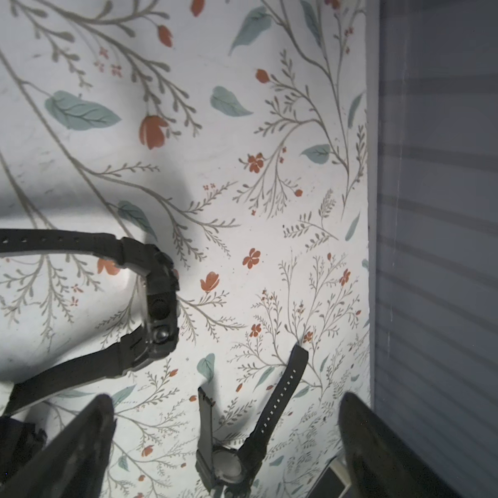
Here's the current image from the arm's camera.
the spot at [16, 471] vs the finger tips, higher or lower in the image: Lower
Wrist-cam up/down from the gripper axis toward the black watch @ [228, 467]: Down
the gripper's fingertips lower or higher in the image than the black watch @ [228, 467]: Higher
